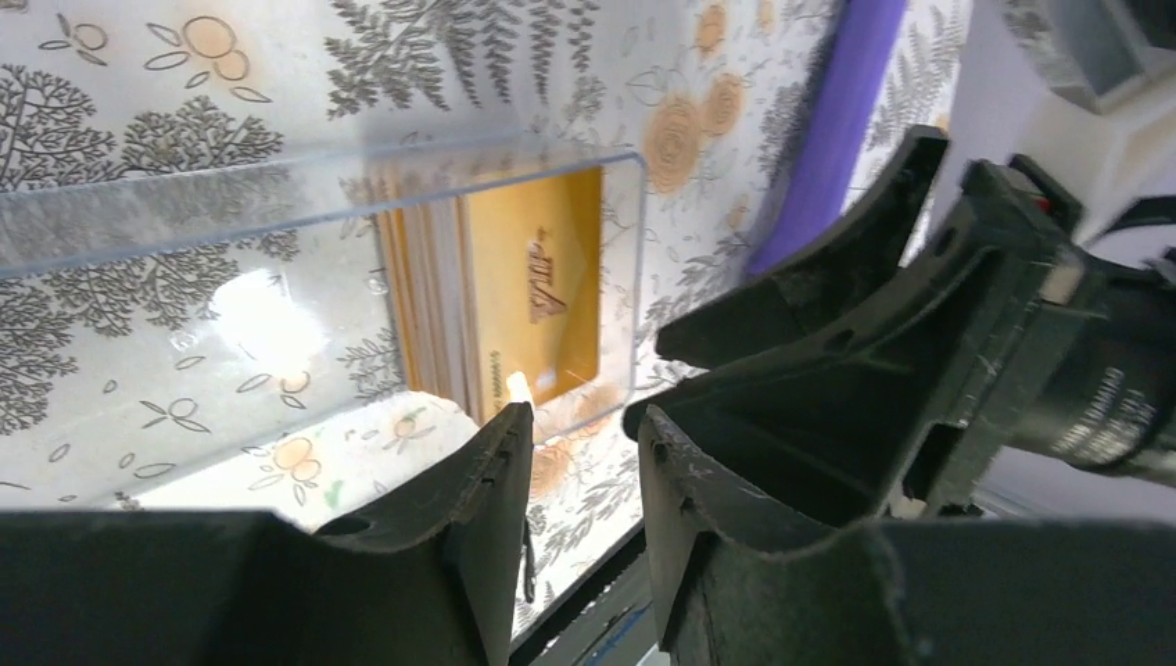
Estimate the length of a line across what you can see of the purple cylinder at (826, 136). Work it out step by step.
Physical size: about 3.1 cm
Edges: (808, 130), (859, 149)
Apparent size = sqrt((859 - 808)^2 + (149 - 130)^2) = 54 px
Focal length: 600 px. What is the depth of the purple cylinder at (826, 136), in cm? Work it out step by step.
Distance = focal length * physical size / apparent size = 600 * 3.1 / 54 = 34.4 cm
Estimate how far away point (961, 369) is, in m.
0.140
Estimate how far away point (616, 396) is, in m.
0.331
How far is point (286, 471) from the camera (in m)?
0.210
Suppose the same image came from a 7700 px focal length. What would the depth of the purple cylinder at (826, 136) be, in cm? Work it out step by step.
Distance = focal length * physical size / apparent size = 7700 * 3.1 / 54 = 442.0 cm
